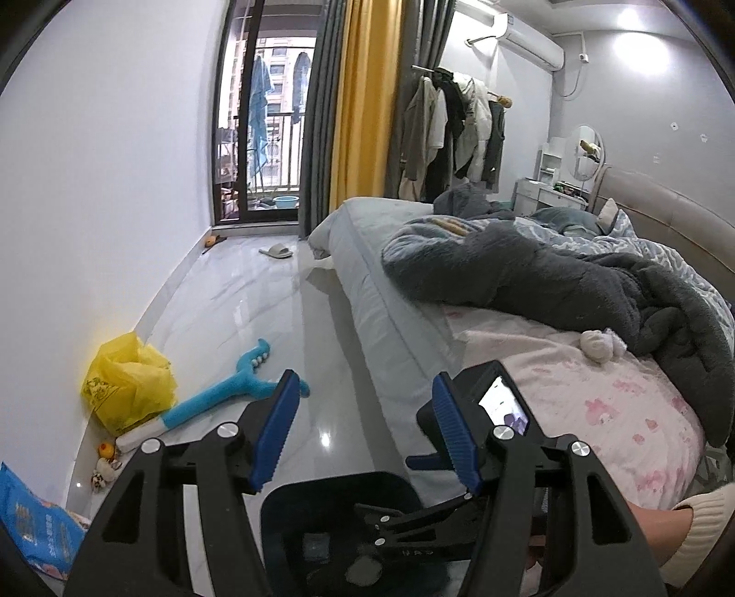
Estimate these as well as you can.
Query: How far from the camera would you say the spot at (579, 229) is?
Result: roughly 1.21 metres
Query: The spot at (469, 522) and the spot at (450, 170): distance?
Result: roughly 2.06 metres
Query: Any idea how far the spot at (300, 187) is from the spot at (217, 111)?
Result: roughly 0.98 metres
